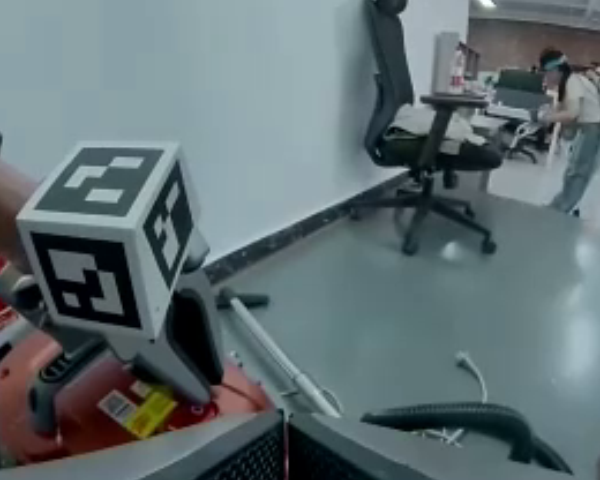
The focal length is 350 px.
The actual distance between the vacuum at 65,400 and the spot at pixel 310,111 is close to 1.3 meters.
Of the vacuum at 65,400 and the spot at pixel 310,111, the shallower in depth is the vacuum at 65,400.
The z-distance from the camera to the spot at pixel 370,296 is 1.2 meters.
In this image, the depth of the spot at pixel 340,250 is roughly 1.4 meters.
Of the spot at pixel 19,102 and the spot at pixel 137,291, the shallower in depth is the spot at pixel 137,291.
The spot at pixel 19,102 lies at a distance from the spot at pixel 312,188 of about 1.1 meters.
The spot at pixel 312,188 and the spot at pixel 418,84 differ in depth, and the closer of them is the spot at pixel 312,188.
